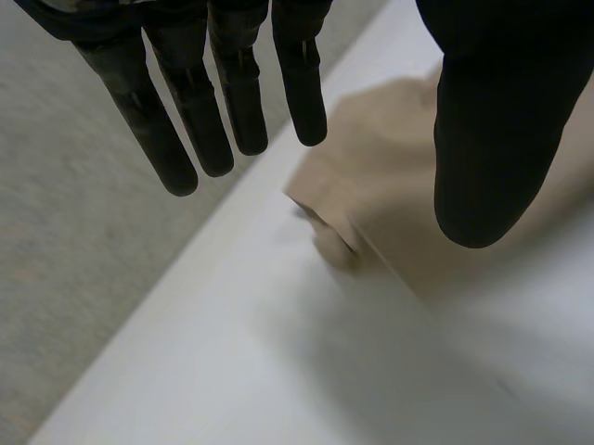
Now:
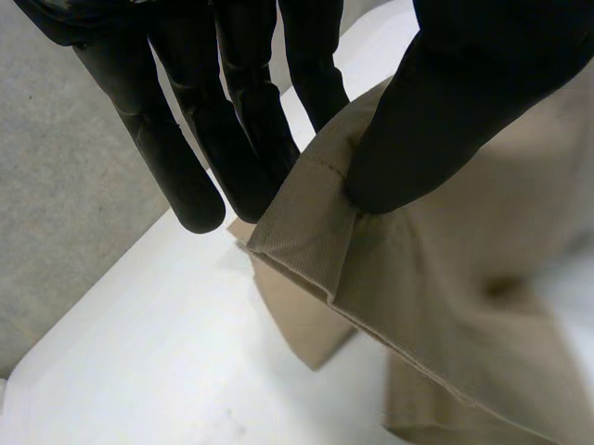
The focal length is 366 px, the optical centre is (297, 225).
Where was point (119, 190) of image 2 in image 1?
[131, 204]
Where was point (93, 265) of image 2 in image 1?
[103, 312]
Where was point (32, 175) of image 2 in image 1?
[6, 192]
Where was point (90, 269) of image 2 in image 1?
[100, 318]
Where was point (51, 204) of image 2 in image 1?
[38, 231]
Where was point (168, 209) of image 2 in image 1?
[199, 224]
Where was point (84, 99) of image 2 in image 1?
[73, 81]
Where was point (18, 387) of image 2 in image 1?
out of view
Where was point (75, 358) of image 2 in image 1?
out of view
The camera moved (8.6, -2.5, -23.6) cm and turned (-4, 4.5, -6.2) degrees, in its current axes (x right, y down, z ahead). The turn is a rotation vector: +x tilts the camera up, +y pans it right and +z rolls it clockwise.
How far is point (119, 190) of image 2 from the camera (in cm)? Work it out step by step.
Match in image 1: (131, 204)
Lens distortion: small
Corrected for the turn = (131, 204) rotated by (4, -4.5, 6.2) degrees = (98, 157)
Parallax in y = 157 − 190 = -33 px
Pixels from centre = 157 − 225 = -68 px
Depth = (focal length × move down − pixels from centre × move ahead) ÷ parallax = (366 × (-2.5) − (-68) × (-23.6)) ÷ (-33) = (-915 − 1604.8) ÷ (-33) = -2519.8 ÷ (-33) = 76.4 cm
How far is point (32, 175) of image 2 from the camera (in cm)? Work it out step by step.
Match in image 1: (6, 192)
Lens distortion: small
Corrected for the turn = (6, 192) rotated by (4, -4.5, 6.2) degrees = (-41, 127)
Parallax in x = -41 − 32 = -73 px
Pixels from centre = -41 − 297 = -338 px
Depth = (focal length × move right − pixels from centre × move ahead) ÷ parallax = (366 × 8.6 − (-338) × (-23.6)) ÷ (-73) = (3147.6 − 7976.8) ÷ (-73) = -4829.2 ÷ (-73) = 66.2 cm
